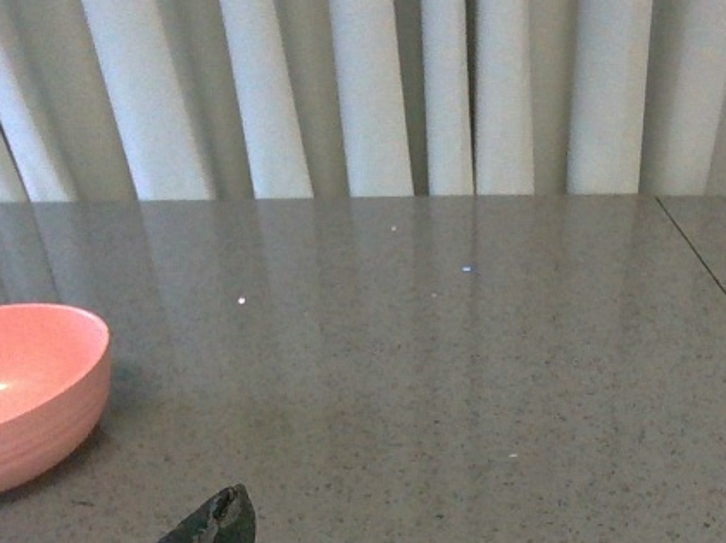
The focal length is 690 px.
Is the shallow pink plate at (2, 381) sitting left or right of the fingertips? -> left
From the camera, how far is the shallow pink plate? Measure in cm. A rough figure will do. Leave out the unit. -> 39
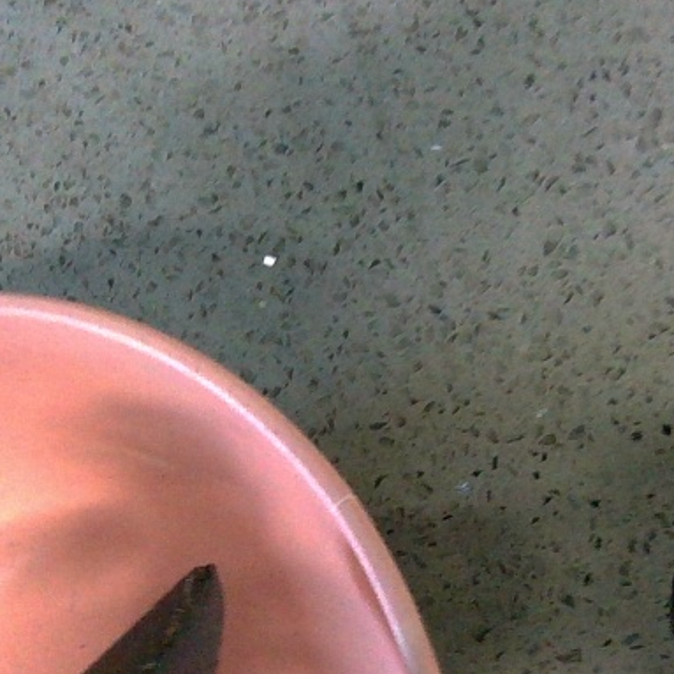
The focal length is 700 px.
Is the shallow pink plate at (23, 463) sitting left or right of the fingertips? -> left
From the camera, how far is the shallow pink plate? Measure in cm. A rough figure will do. Leave out the unit. -> 13
